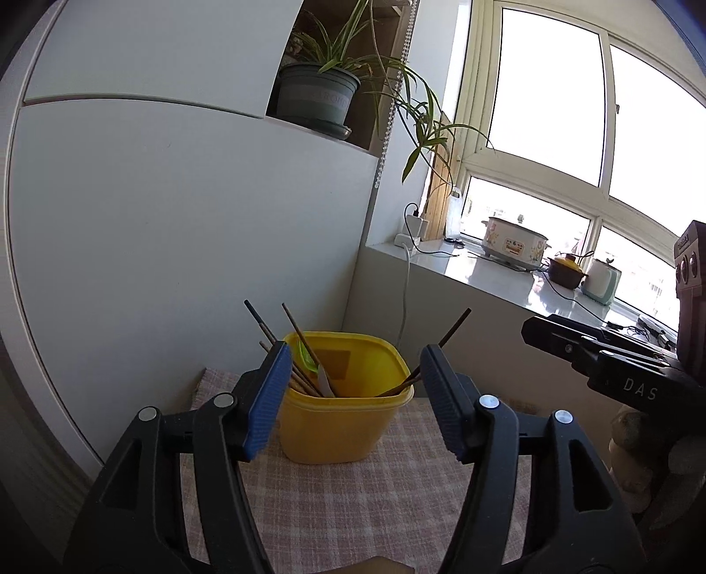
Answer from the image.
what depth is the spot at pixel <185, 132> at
Maybe 21.3 cm.
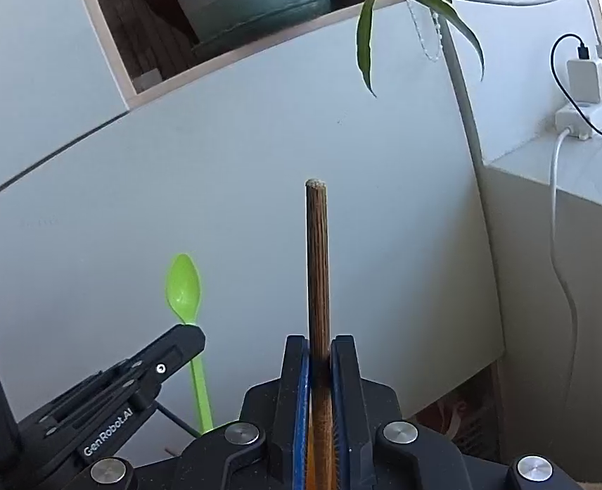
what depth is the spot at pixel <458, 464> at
Maybe 6.6 cm.
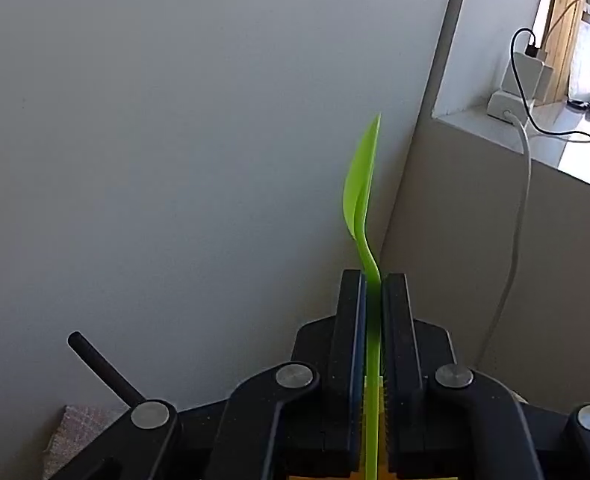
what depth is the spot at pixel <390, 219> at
Maybe 50.2 cm.
